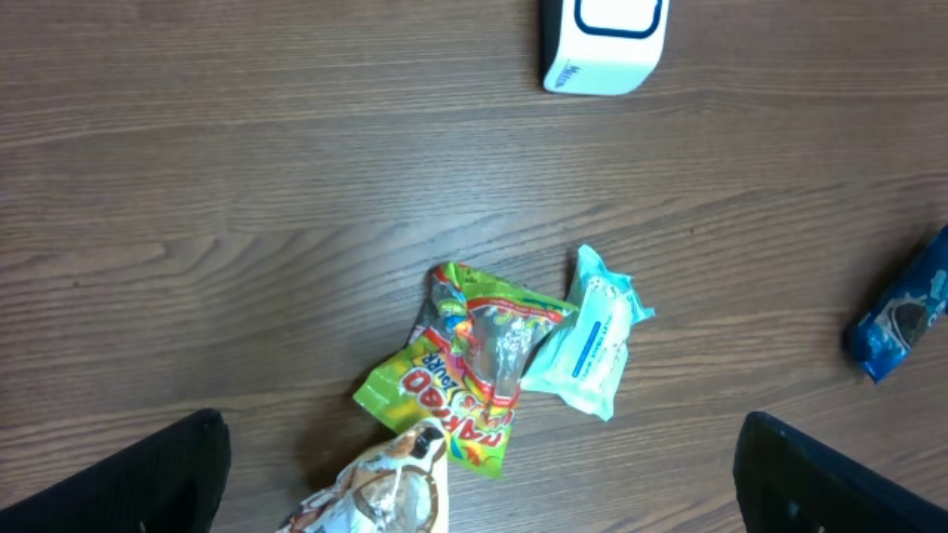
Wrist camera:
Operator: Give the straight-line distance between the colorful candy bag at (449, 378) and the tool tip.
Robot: 10.9 inches
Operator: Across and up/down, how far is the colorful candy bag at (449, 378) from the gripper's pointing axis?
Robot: left by 0.8 inches / down by 6.5 inches
